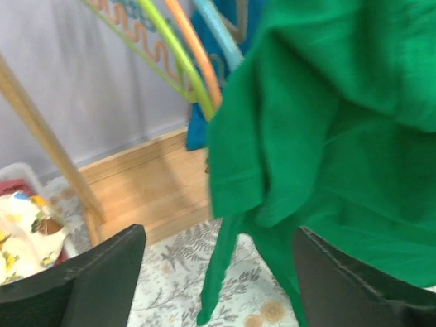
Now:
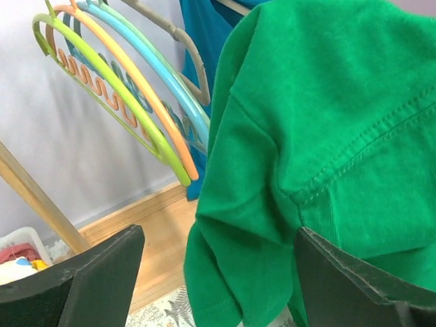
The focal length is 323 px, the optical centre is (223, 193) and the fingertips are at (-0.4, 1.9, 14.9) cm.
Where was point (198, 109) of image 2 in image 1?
[233, 45]
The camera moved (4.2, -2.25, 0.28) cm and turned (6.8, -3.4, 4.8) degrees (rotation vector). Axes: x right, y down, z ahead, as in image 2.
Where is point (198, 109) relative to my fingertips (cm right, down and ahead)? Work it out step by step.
Match in image 1: (233, 45)
Lens distortion: small
Without the rotation = (233, 45) rotated by (-6.8, 3.4, -4.8) degrees = (241, 88)
Disparity in x = 241 - 198 = 43 px
Pixels from centre = 241 - 223 = 18 px
Depth = (focal length * move right - pixels from centre * move ahead) / disparity = (323 * 4.2 - 18 * 0.28) / 43 = (1356.6 - 5.04) / 43 = 1351.56 / 43 = 31.4 cm
Right of the camera = (x - centre x) * depth / focal length = (198 - 223) * 31.4 / 323 = -2.4 cm
Down from the camera = (y - centre y) * depth / focal length = (109 - 193) * 31.4 / 323 = -8.2 cm
From the fingertips = (right, down, depth) - fingertips = (-2.4, -8.2, 31.4) - (-0.4, 1.9, 14.9) = (-2.0, -10.1, 16.5) cm
Is that point where the fingertips would close? no
